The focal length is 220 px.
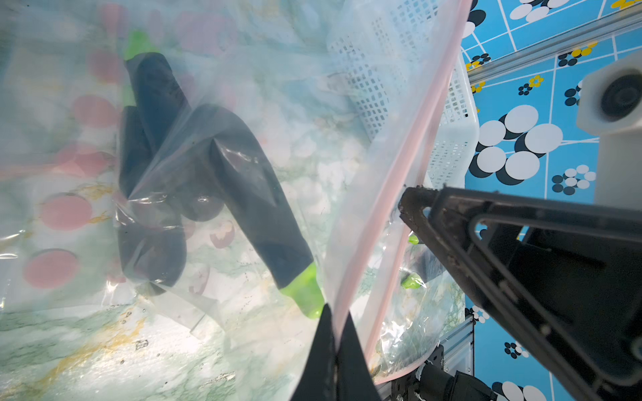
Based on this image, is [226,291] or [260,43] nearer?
[226,291]

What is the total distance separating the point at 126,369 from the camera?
0.665 ft

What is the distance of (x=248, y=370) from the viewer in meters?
0.270

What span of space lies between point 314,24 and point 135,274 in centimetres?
37.6

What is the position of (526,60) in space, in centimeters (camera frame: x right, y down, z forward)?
(57.4, -35.4, 65.9)

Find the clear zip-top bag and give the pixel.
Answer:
(277, 122)

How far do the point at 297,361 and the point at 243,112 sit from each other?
321mm

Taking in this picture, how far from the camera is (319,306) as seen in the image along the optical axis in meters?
0.281

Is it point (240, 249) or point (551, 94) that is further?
point (551, 94)

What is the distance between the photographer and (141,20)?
21.6cm

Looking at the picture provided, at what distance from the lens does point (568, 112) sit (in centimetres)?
60.2

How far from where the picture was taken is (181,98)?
0.226m

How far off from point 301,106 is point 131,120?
0.639 ft

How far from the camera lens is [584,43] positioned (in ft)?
1.904

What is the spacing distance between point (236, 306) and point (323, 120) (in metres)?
0.268

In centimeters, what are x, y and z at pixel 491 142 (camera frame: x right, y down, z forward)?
(52.0, -14.1, 73.2)

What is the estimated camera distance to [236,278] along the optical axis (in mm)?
264

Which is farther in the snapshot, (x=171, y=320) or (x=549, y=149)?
(x=549, y=149)
